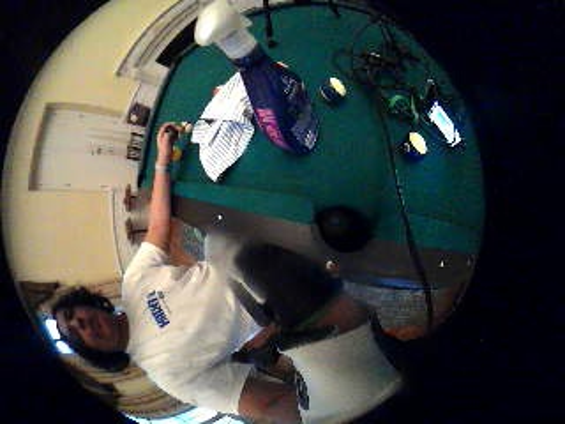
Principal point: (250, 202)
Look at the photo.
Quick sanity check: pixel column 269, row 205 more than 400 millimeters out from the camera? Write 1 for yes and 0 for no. 0
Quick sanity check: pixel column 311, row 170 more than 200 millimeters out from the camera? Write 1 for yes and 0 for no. 1
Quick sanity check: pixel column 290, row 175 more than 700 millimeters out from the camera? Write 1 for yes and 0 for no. 0
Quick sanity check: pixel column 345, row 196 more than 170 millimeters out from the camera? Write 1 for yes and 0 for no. 1
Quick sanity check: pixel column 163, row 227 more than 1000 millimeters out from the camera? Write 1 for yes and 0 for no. 0
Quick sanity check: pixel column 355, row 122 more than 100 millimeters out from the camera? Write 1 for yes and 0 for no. 1
